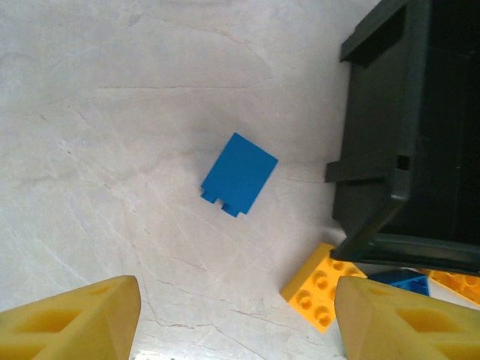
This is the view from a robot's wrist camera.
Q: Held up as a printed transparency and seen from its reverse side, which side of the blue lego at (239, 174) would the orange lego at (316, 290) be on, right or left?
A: left
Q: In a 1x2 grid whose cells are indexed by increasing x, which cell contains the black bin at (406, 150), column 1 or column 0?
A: column 1
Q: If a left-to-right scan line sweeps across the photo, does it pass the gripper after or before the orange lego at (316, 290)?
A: before
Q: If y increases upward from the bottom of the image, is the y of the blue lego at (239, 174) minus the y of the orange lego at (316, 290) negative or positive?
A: positive
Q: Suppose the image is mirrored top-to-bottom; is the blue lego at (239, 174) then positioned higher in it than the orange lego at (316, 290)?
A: no
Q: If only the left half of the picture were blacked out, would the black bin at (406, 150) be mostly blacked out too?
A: no
